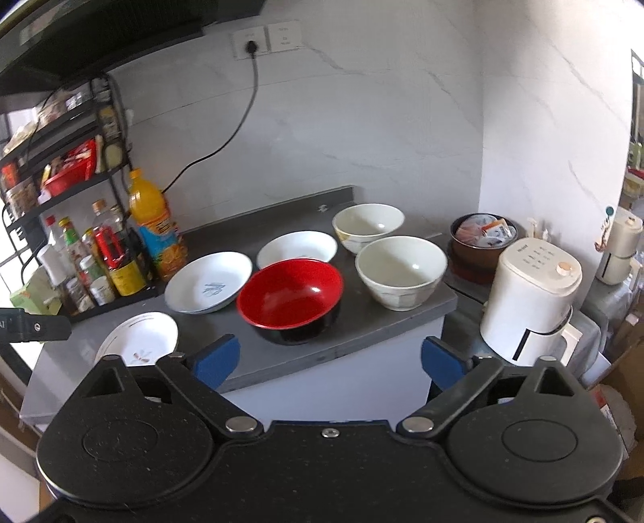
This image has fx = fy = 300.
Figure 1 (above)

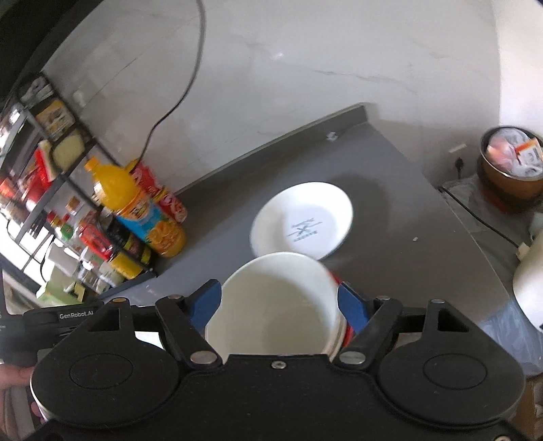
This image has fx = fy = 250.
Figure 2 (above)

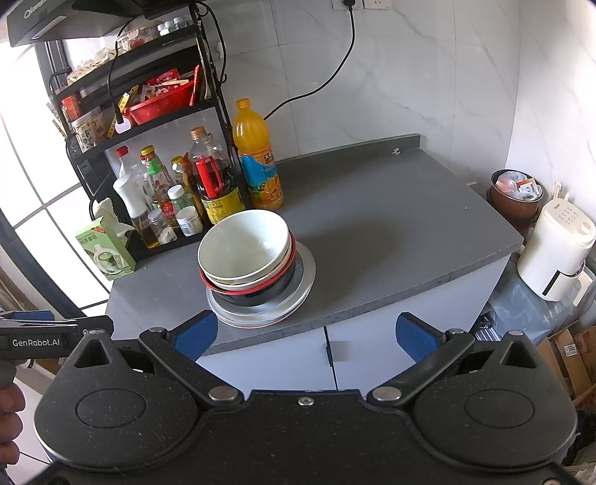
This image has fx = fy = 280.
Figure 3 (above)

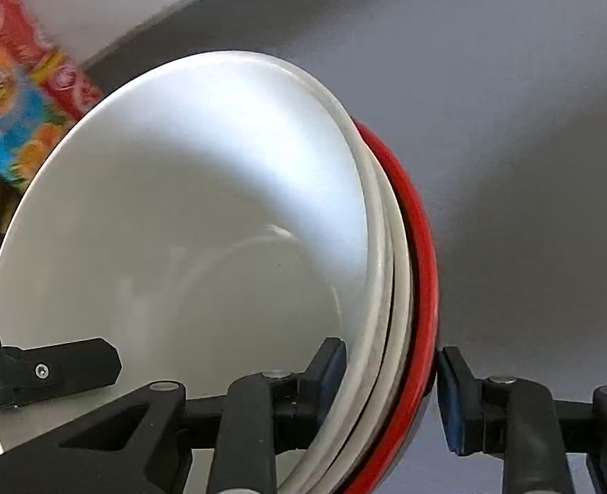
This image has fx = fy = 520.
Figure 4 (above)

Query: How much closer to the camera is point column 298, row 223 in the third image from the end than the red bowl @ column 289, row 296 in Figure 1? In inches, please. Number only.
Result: 3.5
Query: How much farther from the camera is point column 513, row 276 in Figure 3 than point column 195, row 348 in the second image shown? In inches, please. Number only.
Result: 26.1
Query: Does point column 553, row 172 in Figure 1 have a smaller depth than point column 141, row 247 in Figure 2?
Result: No.
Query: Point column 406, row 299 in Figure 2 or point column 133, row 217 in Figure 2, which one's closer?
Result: point column 406, row 299 in Figure 2
